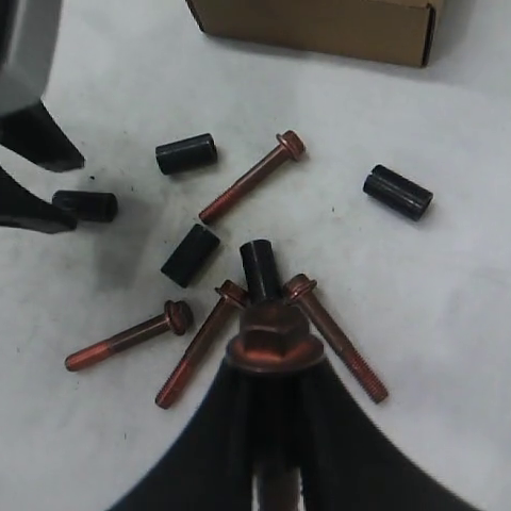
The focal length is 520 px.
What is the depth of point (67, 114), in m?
0.353
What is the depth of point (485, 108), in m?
0.292
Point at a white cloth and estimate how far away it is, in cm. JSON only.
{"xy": [500, 320], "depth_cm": 25.7}
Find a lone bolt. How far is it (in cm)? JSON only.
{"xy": [247, 177], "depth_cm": 30.5}
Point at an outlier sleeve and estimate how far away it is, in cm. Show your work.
Pixel: (396, 192)
Endpoints: (368, 176), (426, 209)
Size in pixels = √((426 - 368)² + (209 - 176)²) = 67 px
Real size ≈ 3.6 cm
Distance = focal length × real size / size in pixels = 520 × 3.6 / 67 = 27.9 cm
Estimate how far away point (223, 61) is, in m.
0.342
